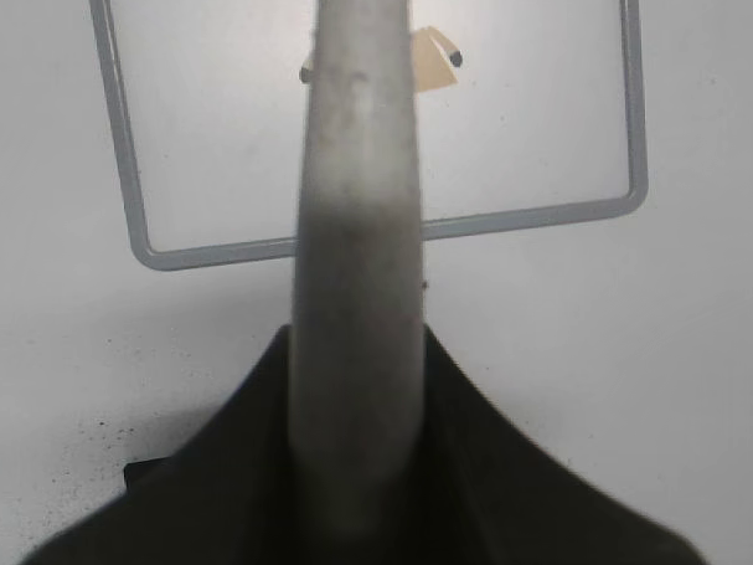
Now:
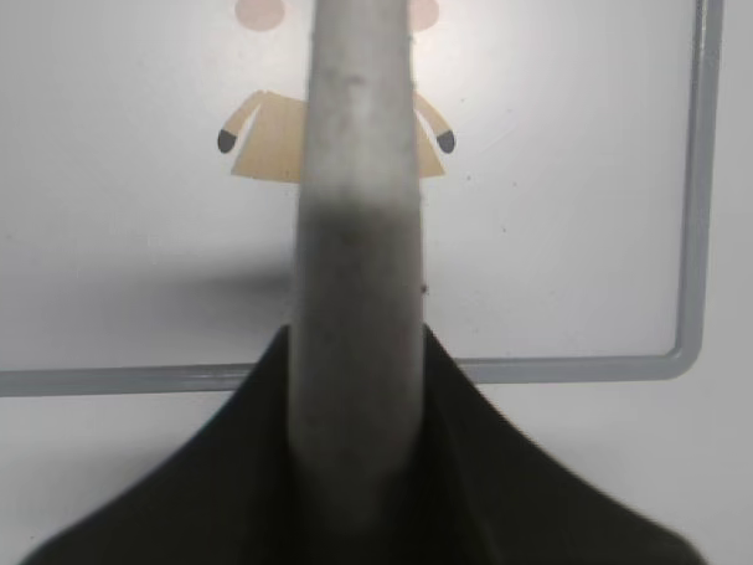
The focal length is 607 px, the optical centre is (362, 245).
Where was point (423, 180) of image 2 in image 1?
[439, 90]
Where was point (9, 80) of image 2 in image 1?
[154, 47]
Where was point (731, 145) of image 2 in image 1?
[655, 41]
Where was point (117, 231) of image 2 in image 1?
[236, 145]
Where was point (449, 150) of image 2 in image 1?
[458, 65]
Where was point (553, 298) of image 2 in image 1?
[541, 162]
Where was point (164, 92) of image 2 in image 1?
[260, 45]
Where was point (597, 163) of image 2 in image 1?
[562, 63]
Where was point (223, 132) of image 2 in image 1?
[303, 68]
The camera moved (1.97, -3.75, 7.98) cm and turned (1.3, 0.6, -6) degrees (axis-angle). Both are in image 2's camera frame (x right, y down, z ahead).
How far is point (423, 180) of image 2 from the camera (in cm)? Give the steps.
In image 1: (439, 90)
Lens distortion: small
Without the rotation = (439, 90) rotated by (-1.3, -0.6, 6) degrees = (447, 113)
Parallax in y = 113 - 180 = -67 px
Pixels from centre = 113 - 245 = -132 px
Depth = (focal length × move down - pixels from centre × move ahead) / parallax = (607 × (-3.75) - (-132) × 7.98) / (-67) = (-2276.25 - (-1053.36)) / (-67) = -1222.89 / (-67) = 18.3 cm
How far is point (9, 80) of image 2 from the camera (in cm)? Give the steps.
In image 1: (154, 47)
Lens distortion: small
Without the rotation = (154, 47) rotated by (-1.3, -0.6, 6) degrees = (170, 41)
Parallax in x = 170 - 9 = 161 px
Pixels from centre = 170 - 362 = -192 px
Depth = (focal length × move right - pixels from centre × move ahead) / parallax = (607 × 1.97 - (-192) × 7.98) / 161 = (1195.79 - (-1532.16)) / 161 = 2727.95 / 161 = 16.9 cm
